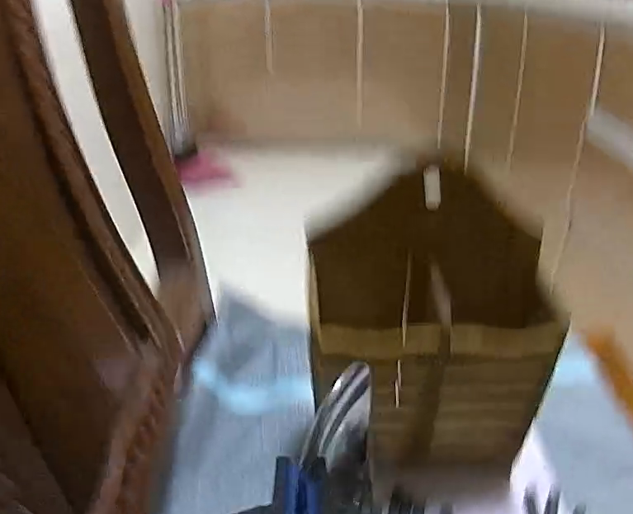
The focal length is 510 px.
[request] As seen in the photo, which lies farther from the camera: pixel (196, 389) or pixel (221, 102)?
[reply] pixel (221, 102)
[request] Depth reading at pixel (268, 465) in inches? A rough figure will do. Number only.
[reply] 13
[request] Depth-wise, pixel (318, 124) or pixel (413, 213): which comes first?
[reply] pixel (413, 213)
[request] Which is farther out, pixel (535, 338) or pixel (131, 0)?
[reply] pixel (131, 0)
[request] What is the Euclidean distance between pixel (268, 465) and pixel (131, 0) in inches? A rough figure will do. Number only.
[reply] 60
